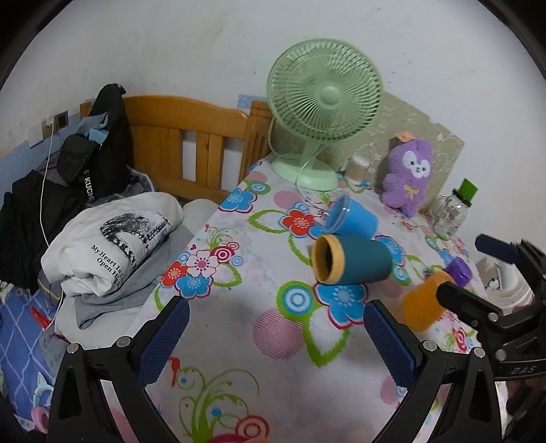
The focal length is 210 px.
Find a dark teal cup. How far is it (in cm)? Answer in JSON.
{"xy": [358, 260], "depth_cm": 24.5}
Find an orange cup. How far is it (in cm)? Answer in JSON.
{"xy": [423, 303], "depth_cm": 21.5}
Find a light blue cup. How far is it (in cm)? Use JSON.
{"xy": [353, 218], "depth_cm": 31.3}
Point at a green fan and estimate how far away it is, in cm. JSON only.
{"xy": [324, 102], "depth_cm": 29.7}
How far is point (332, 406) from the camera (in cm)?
15.5
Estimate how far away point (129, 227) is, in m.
0.361
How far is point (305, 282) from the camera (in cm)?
26.8
